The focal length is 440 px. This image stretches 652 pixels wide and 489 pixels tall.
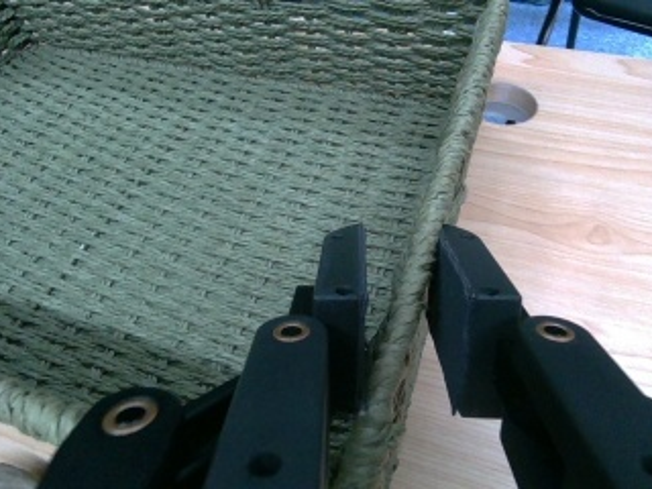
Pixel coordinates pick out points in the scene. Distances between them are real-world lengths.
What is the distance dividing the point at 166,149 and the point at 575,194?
0.247 metres

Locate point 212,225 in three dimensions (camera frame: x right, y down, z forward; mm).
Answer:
(-61, -10, 243)

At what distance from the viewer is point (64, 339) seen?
0.699 feet

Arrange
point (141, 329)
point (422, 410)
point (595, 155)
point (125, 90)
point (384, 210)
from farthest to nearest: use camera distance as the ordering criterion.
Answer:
point (125, 90) > point (595, 155) > point (384, 210) > point (141, 329) > point (422, 410)

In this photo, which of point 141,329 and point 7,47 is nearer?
point 141,329

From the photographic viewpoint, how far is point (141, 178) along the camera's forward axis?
10.61 inches

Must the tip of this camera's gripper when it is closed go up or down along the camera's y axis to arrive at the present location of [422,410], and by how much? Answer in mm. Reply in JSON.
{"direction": "down", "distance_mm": 62}

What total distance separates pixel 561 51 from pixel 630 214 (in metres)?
0.169

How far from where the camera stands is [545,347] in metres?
0.067

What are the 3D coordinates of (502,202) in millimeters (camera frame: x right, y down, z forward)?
(101, -24, 246)

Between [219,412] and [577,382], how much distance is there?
5.2 centimetres

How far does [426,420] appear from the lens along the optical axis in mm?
183

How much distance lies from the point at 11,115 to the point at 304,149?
213 millimetres

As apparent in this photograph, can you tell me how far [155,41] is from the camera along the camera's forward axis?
32.3 cm

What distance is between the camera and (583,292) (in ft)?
0.690

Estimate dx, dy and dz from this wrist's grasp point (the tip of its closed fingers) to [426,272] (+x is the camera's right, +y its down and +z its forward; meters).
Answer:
(0.006, -0.002, -0.015)

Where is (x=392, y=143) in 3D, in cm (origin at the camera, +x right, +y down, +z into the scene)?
(4.0, -6.1, 26.5)

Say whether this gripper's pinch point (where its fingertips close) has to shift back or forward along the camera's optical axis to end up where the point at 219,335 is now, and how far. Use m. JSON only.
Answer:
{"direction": "forward", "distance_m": 0.094}

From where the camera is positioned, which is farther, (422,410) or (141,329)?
(141,329)

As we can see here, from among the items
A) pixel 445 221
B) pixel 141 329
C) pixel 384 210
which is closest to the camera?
pixel 445 221

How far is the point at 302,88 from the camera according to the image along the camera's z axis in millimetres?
303

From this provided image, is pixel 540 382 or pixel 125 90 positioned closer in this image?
pixel 540 382

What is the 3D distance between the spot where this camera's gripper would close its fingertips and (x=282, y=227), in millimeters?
133

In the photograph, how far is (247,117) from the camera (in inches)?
11.42

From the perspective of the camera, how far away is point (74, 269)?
23.7cm

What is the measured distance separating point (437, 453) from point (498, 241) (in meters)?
0.114

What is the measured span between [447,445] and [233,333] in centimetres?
10.5
